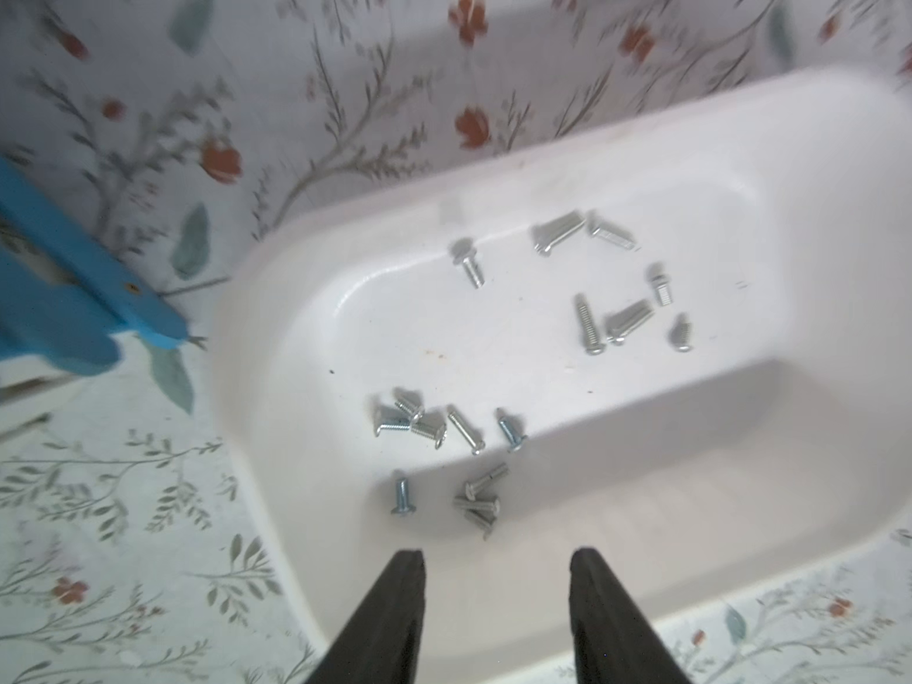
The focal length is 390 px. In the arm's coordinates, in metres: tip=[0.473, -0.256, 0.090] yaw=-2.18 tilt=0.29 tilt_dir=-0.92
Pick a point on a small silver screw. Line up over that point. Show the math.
Small silver screw: pixel (595, 346)
Going straight down, the gripper lands at: (487, 426)
Offset right in the image ≈ 0.049 m
Offset up in the image ≈ 0.035 m
Image right, in the arm's axes = (cos(yaw), sin(yaw)) = (cos(-2.18), sin(-2.18)) = (-0.572, -0.820)
Image up, in the arm's axes = (-sin(yaw), cos(yaw)) = (0.820, -0.572)
Move = offset right × image right + offset up × image up = 0.049 × (-0.572, -0.820) + 0.035 × (0.820, -0.572) = (0.001, -0.060) m
New position = tip + move = (0.473, -0.256) + (0.001, -0.060) = (0.474, -0.316) m
Length of the move = √(0.001² + (-0.060)²) = 0.060 m
Lined up to begin with (within 0.02 m)? 0.060 ≥ 0.02, so no
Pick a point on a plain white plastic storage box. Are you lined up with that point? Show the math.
Plain white plastic storage box: pixel (727, 461)
Going straight down, the gripper lands at: (487, 426)
Offset right in the image ≈ 0.119 m
Offset up in the image ≈ -0.020 m
Image right, in the arm's axes = (cos(yaw), sin(yaw)) = (cos(-2.18), sin(-2.18)) = (-0.572, -0.820)
Image up, in the arm's axes = (-sin(yaw), cos(yaw)) = (0.820, -0.572)
Move = offset right × image right + offset up × image up = 0.119 × (-0.572, -0.820) + (-0.020) × (0.820, -0.572) = (-0.084, -0.086) m
New position = tip + move = (0.473, -0.256) + (-0.084, -0.086) = (0.389, -0.342) m
Length of the move = √((-0.084)² + (-0.086)²) = 0.120 m
Lined up (within 0.02 m)? 0.120 ≥ 0.02, so no
